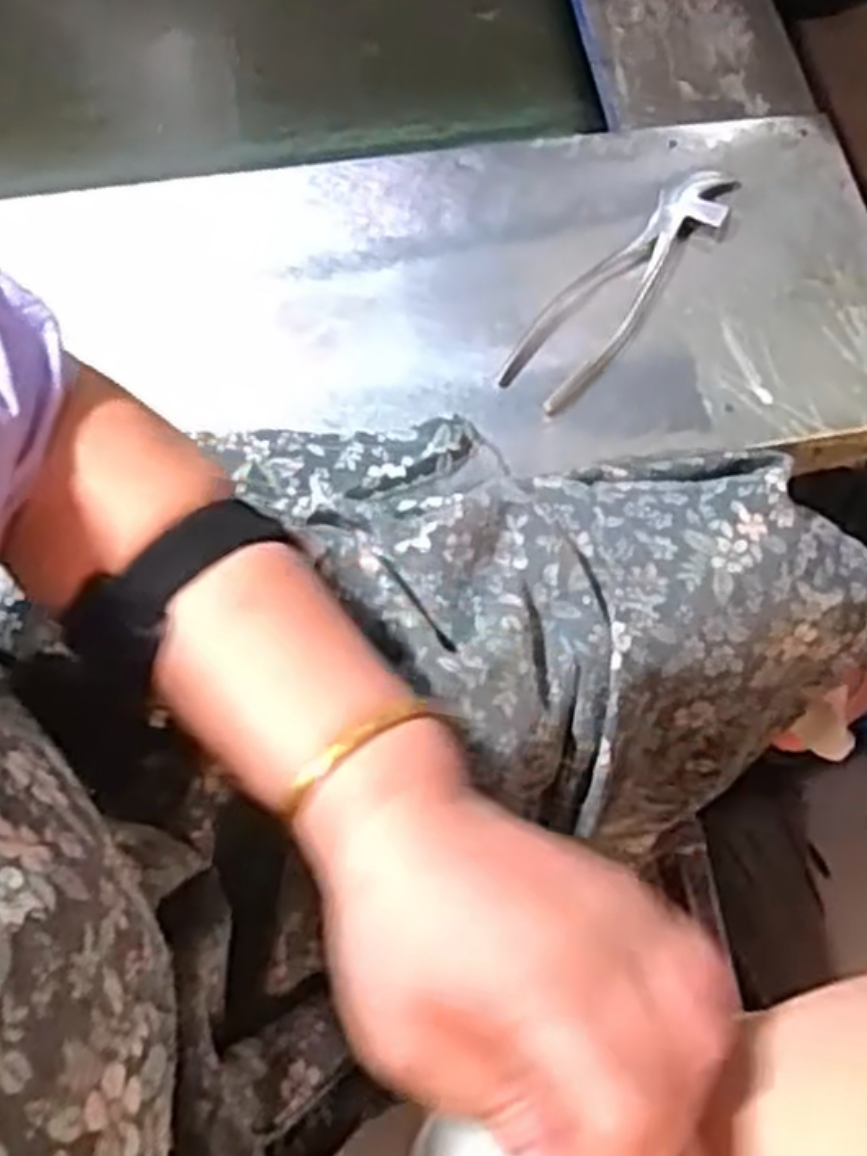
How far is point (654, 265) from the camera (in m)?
0.657
